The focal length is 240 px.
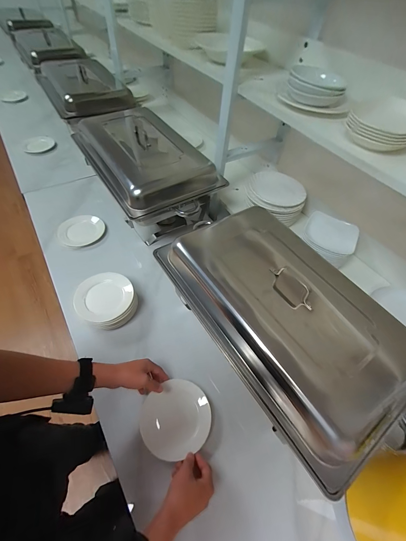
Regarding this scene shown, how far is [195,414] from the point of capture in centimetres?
55.6

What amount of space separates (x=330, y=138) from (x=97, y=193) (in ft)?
3.458

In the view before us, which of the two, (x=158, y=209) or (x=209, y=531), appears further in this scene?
(x=158, y=209)

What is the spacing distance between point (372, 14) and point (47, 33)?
2.137m

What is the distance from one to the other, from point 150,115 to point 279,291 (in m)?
0.923

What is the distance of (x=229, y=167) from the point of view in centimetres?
88.6

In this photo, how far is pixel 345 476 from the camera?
14.06 inches

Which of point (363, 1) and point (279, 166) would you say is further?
point (279, 166)

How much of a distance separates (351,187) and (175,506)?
2.869 ft

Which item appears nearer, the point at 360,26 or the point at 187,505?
the point at 187,505

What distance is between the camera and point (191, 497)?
0.413m

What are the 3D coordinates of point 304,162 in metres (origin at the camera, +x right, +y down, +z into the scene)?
(0.421, -0.448, 1.008)

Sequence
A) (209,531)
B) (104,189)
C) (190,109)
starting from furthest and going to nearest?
1. (190,109)
2. (104,189)
3. (209,531)

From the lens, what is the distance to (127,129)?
3.438 ft

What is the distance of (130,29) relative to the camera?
3.693ft

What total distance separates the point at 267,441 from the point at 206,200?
2.260 feet

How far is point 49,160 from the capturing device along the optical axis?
4.253 feet

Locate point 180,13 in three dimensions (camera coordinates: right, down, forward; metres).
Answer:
(-0.065, -0.738, 0.700)

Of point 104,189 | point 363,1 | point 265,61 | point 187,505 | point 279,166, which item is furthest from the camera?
point 104,189

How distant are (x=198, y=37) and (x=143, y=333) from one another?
981 mm

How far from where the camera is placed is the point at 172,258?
58.4cm

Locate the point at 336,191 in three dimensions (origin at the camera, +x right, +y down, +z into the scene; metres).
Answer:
(0.422, -0.251, 0.772)

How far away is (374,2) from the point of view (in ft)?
1.872
